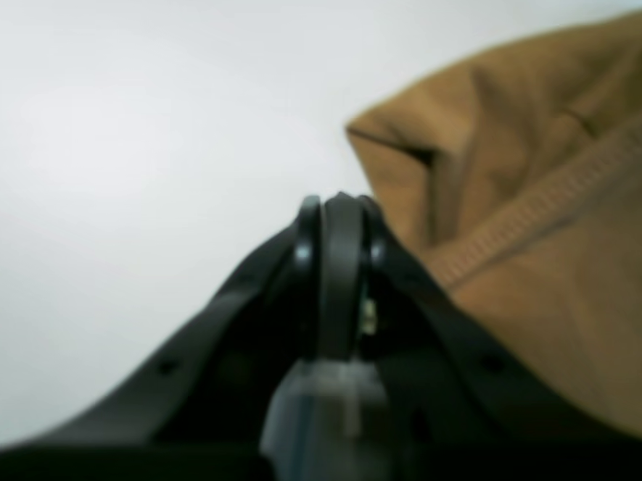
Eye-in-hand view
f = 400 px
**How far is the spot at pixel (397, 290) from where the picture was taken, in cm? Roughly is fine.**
9 centimeters from the camera.

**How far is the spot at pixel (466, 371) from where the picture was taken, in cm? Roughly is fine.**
6 centimeters from the camera.

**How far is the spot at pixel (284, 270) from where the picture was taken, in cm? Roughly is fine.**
9 centimeters from the camera.

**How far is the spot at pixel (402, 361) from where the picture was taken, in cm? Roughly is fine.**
8 centimeters from the camera.

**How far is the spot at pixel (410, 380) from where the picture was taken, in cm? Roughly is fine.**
8 centimeters from the camera.

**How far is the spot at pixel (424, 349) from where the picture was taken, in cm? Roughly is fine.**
7 centimeters from the camera.

